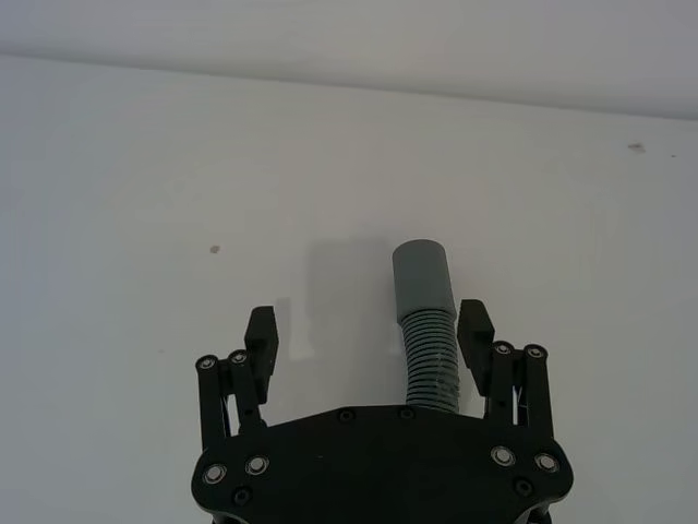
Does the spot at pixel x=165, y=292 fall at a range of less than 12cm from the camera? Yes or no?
no

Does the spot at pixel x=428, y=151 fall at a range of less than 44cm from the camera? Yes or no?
yes

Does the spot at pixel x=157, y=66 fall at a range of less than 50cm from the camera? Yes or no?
yes

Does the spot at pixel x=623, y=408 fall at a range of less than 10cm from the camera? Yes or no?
no

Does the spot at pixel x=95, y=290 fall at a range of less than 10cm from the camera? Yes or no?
no

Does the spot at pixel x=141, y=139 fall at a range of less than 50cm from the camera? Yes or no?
yes

